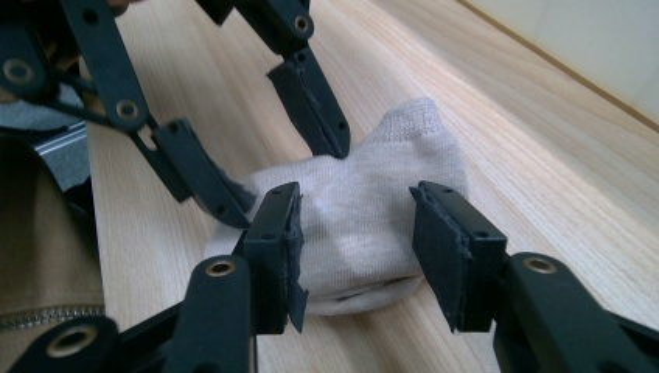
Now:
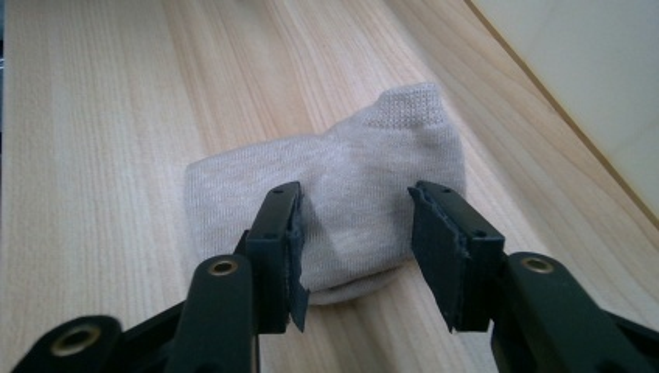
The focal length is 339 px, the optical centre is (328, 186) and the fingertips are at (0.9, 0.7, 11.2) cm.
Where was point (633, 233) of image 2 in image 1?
out of view
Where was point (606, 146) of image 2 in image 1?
[628, 96]
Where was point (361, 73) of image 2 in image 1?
[390, 76]
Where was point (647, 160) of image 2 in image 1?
out of view
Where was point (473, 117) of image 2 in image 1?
[498, 94]
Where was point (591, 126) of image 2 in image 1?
[609, 82]
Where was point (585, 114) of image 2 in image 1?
[601, 72]
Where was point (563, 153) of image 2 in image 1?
[588, 110]
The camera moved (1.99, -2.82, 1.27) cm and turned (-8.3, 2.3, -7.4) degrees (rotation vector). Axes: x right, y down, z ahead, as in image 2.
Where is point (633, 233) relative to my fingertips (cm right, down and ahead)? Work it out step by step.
Match in image 1: out of view, so can't triangulate
Estimated depth ≈ 12.5 cm
Right of the camera = (x - centre x) * depth / focal length = (633 - 328) * 12.5 / 339 = 11.2 cm
Down from the camera = (y - centre y) * depth / focal length = (233 - 186) * 12.5 / 339 = 1.7 cm
From the fingertips = (right, down, depth) - fingertips = (11.2, 1.7, 12.5) - (0.9, 0.7, 11.2) = (10.3, 1.0, 1.3) cm
Would closing now pinch that exact spot? no
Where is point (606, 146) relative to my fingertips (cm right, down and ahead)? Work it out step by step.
Match in image 1: (628, 96)
Lens distortion: small
Without the rotation = (628, 96) rotated by (8.3, -2.3, 7.4) degrees = (628, 85)
Shift in y = 85 - 146 = -61 px
Pixels from centre = 85 - 186 = -101 px
Depth = (focal length * move down - pixels from centre * move ahead) / shift = (339 * (-2.82) - (-101) * 1.27) / (-61) = (-955.98 - (-128.27)) / (-61) = -827.71 / (-61) = 13.6 cm
Right of the camera = (x - centre x) * depth / focal length = (606 - 328) * 13.6 / 339 = 11.2 cm
Down from the camera = (y - centre y) * depth / focal length = (146 - 186) * 13.6 / 339 = -1.6 cm
From the fingertips = (right, down, depth) - fingertips = (11.2, -1.6, 13.6) - (0.9, 0.7, 11.2) = (10.3, -2.3, 2.4) cm
Would closing now pinch that exact spot? no
